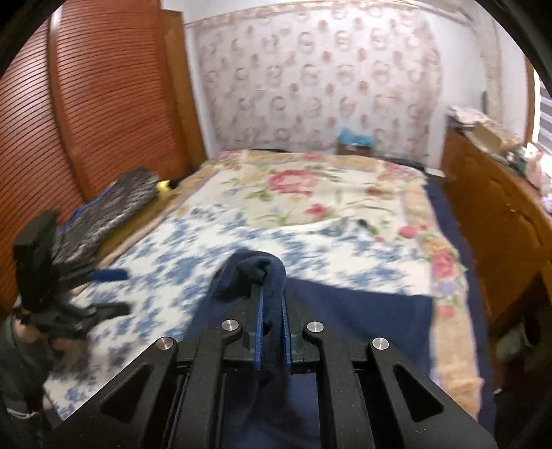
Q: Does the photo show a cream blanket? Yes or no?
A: Yes
